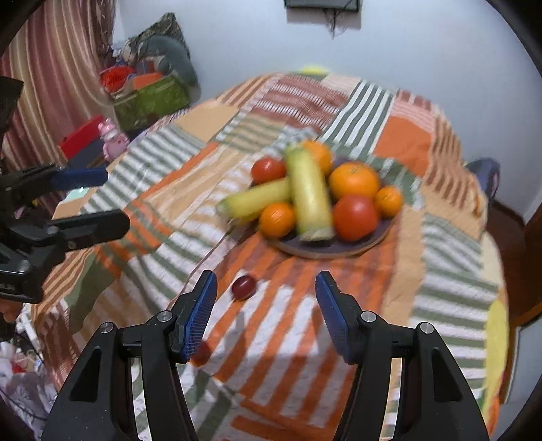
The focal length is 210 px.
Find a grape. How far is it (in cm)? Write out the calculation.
Location: (243, 287)
Opposite edges: (231, 294), (256, 280)
Apparent size = sqrt((256 - 231)^2 + (294 - 280)^2) = 29 px
True size: about 2.6 cm
Depth = focal length * true size / apparent size = 210 * 2.6 / 29 = 18.8 cm
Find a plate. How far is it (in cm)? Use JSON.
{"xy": [342, 251], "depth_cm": 19.7}
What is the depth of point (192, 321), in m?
0.076
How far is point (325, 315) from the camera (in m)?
0.098
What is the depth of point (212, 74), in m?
1.191
